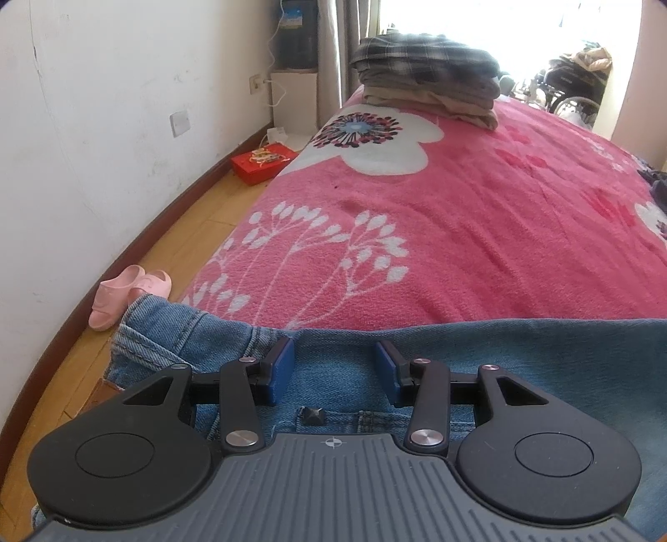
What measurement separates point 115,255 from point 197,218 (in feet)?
1.095

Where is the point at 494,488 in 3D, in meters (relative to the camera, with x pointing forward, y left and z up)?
(0.046, -0.032, -0.042)

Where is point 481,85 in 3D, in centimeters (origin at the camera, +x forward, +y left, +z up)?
(39.8, -23.7, 30.8)

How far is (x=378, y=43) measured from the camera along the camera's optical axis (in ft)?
1.430

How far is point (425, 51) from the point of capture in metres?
0.399

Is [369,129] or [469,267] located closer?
[469,267]

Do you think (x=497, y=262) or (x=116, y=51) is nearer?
(x=497, y=262)

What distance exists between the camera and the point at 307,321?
0.191 m

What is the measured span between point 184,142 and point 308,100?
0.675m

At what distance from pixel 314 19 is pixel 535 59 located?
1.690m

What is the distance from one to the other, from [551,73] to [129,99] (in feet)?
7.693

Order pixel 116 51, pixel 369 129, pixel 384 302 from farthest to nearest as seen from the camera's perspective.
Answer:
pixel 116 51 > pixel 369 129 > pixel 384 302

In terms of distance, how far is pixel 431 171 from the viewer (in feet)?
1.030

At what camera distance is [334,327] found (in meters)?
0.187

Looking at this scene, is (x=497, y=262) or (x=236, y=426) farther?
(x=497, y=262)

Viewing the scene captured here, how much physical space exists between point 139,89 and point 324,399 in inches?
39.46

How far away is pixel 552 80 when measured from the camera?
4.663 ft

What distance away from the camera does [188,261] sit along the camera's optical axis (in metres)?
0.900

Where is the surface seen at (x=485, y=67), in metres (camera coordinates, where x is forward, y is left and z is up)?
(0.372, -0.238, 0.329)

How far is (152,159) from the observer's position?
84.8cm

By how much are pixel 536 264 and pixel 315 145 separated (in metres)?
0.296

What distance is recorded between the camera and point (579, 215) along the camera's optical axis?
28.8 centimetres

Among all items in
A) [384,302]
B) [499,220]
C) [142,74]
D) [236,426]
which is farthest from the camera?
[142,74]
